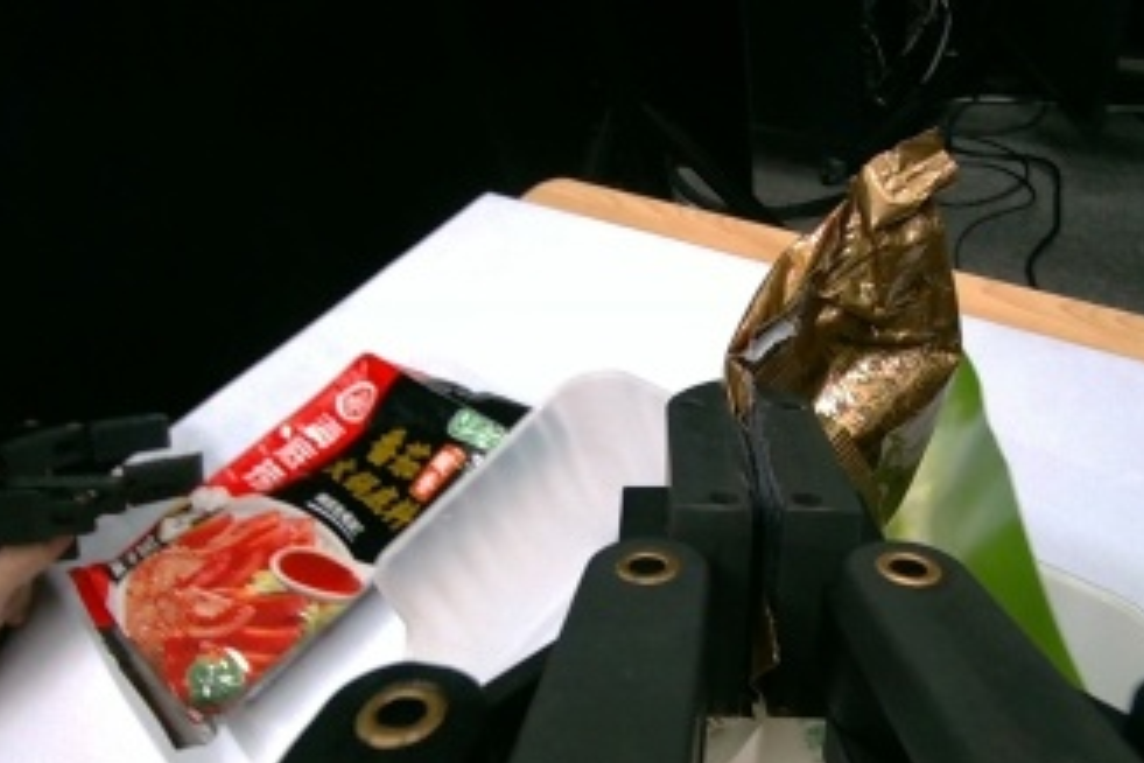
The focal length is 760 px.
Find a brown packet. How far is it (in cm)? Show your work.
Location: (844, 341)
Endpoints: (778, 263), (959, 353)
Apparent size = √((959 - 778)² + (353 - 263)²) = 202 px
True size ≈ 3.1 cm
Distance from the camera = focal length × true size / apparent size = 760 × 3.1 / 202 = 11.7 cm
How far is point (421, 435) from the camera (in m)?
0.417
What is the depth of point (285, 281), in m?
1.106
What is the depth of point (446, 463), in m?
0.397
